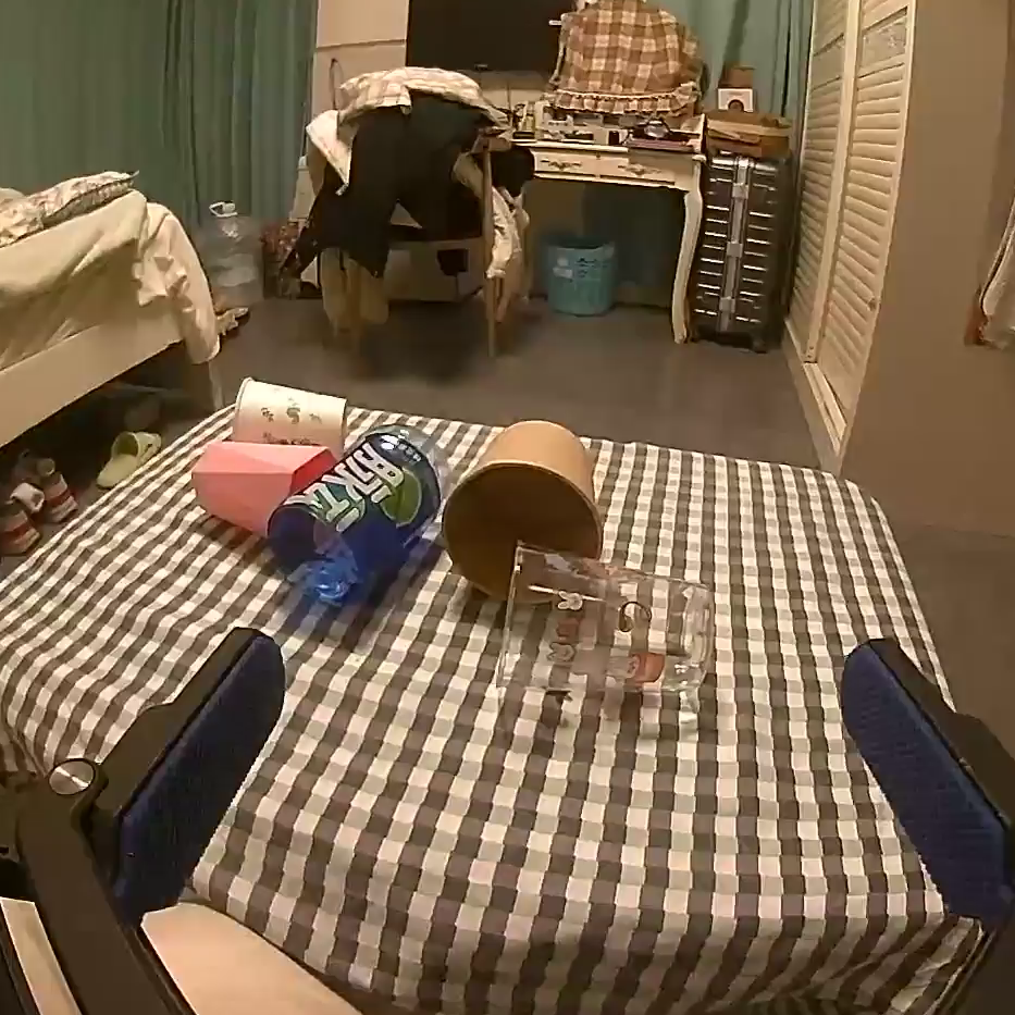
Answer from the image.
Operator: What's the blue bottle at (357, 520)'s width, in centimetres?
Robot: 6.7 centimetres wide.
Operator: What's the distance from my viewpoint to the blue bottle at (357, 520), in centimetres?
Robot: Approximately 34.1 centimetres.
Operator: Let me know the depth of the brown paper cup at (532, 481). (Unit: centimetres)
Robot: 38.7 centimetres, roughly.
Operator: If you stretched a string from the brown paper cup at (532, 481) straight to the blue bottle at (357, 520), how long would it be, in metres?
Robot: About 0.104 metres.
